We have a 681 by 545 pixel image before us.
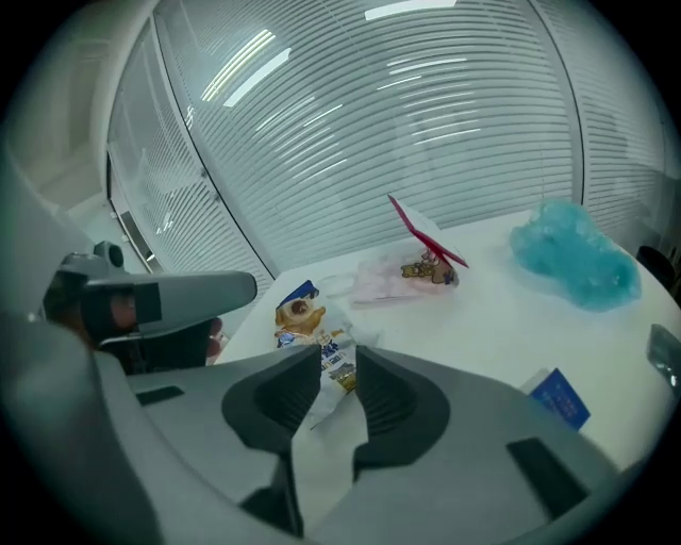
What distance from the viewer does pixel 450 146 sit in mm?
254

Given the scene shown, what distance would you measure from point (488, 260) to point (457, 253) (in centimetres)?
9.1

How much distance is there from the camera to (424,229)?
16.9cm

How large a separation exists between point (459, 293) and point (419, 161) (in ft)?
0.95

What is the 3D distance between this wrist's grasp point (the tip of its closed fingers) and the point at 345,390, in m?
0.07

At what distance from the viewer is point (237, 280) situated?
96 mm

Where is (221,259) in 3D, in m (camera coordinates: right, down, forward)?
(-0.517, -0.044, 0.611)

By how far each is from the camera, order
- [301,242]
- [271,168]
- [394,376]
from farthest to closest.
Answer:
[301,242]
[271,168]
[394,376]

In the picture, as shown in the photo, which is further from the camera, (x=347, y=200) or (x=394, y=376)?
(x=347, y=200)

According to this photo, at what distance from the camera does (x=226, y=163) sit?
1.242 feet

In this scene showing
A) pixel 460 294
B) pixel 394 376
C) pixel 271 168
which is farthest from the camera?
pixel 271 168

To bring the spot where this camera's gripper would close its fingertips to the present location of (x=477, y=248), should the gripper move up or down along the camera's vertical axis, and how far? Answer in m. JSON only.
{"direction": "up", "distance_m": 0.090}

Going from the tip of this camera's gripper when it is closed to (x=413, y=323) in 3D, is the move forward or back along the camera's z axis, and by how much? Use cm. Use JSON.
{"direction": "forward", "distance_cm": 7.5}

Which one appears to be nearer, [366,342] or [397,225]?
[366,342]

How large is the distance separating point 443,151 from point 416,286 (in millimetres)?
305

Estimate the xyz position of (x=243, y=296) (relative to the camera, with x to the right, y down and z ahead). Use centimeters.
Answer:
(-6.6, 1.9, 9.9)

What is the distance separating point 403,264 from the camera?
0.897ft

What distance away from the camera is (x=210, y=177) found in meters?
0.40

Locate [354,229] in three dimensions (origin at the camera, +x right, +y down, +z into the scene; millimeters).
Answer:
(40, -108, 425)

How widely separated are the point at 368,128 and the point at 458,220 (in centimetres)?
30.4

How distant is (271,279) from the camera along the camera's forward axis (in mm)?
593

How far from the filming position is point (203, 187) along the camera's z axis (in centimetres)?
43.0

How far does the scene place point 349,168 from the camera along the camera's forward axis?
0.34 meters

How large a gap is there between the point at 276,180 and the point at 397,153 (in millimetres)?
315

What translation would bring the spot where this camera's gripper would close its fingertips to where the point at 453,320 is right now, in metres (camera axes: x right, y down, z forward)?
(0.138, 0.007, 0.051)

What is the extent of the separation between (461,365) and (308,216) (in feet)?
1.47

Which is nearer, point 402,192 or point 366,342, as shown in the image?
point 366,342
